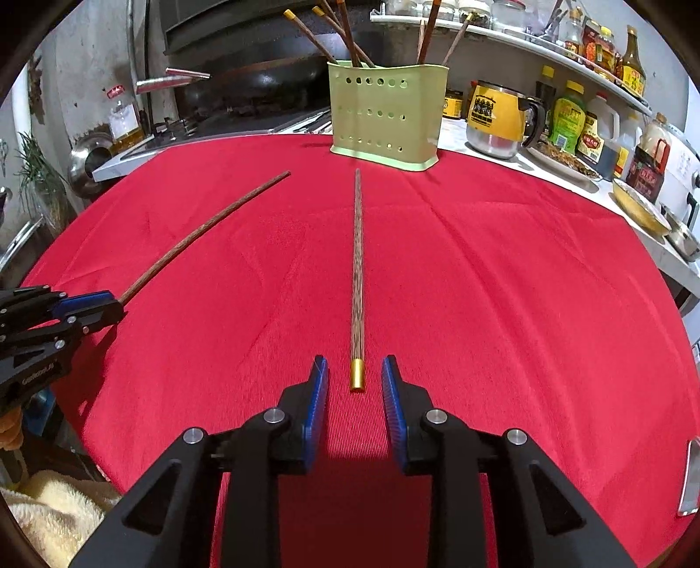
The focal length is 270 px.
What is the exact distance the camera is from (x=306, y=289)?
0.169 meters

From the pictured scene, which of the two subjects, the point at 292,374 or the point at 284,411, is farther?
the point at 292,374

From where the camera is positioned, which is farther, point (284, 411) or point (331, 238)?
point (331, 238)

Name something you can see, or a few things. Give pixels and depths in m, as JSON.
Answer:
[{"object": "yellow mug", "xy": [499, 118], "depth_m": 0.309}, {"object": "holder", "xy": [385, 109], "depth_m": 0.252}]

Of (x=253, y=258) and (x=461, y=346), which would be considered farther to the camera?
(x=253, y=258)

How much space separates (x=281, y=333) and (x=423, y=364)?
0.259ft

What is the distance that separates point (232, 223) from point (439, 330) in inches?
7.70

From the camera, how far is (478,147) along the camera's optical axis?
1.225 feet

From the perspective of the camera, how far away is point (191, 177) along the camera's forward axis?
31.3 centimetres

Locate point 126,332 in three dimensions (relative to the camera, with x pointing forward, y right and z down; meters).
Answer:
(0.144, -0.165, 0.025)

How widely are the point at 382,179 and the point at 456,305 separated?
17.9cm

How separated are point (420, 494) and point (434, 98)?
351 millimetres

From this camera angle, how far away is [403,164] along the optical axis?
29.1 centimetres

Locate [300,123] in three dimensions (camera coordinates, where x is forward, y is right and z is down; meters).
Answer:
(0.490, -0.115, -0.381)

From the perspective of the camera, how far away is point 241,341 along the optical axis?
143mm

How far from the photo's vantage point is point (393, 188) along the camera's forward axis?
0.259 metres

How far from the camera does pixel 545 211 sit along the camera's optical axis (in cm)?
24.7

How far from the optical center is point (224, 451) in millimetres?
65
